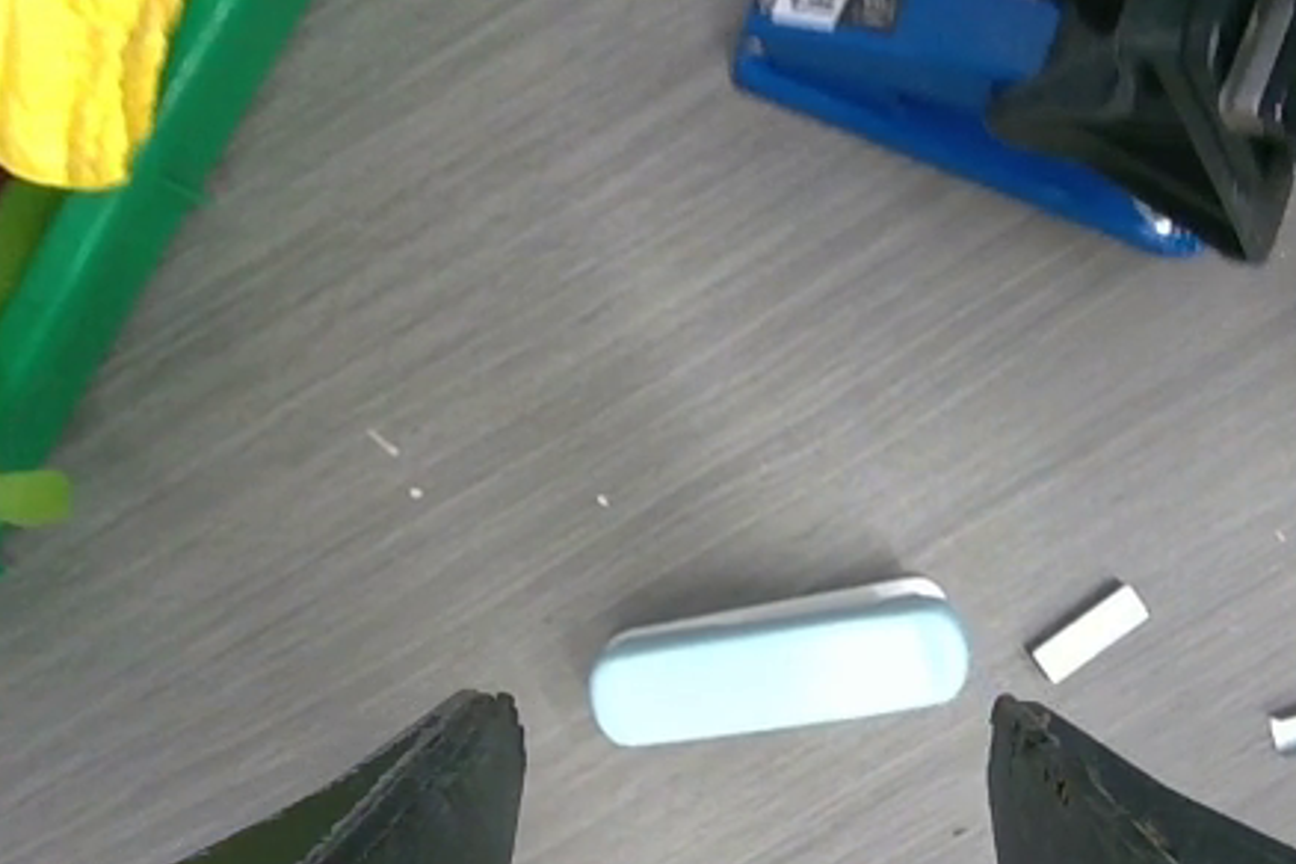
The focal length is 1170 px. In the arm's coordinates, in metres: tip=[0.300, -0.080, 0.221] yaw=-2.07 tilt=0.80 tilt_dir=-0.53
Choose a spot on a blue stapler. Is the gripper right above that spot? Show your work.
Blue stapler: at (895, 54)
Where the gripper would land: (738, 578)
Error right in the picture ~ 0.039 m
Error up in the picture ~ 0.137 m
Picture right, in the arm's axes = (cos(yaw), sin(yaw)) = (cos(-2.07), sin(-2.07)) = (-0.479, -0.878)
Picture up, in the arm's axes = (-sin(yaw), cos(yaw)) = (0.878, -0.479)
Move = error right * picture right + error up * picture up = 0.039 * (-0.479, -0.878) + 0.137 * (0.878, -0.479) = (0.102, -0.100) m
Target = tip + move = (0.300, -0.080) + (0.102, -0.100) = (0.402, -0.180) m
Length of the move = sqrt(0.102**2 + (-0.100)**2) = 0.143 m
Lined up (within 0.02 m)? 0.143 >= 0.02, so no
